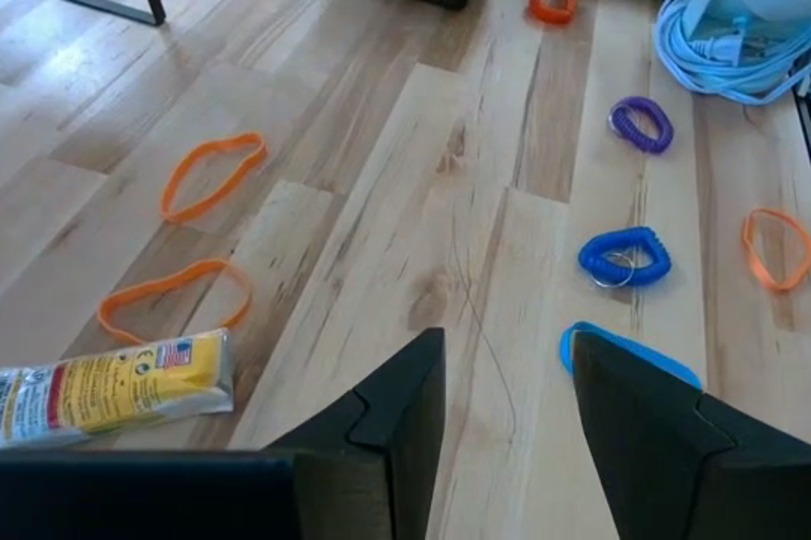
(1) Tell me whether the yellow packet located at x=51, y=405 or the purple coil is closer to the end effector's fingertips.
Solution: the yellow packet
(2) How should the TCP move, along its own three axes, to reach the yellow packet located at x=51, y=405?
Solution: left 17.3 cm, down 5.9 cm, forward 6.3 cm
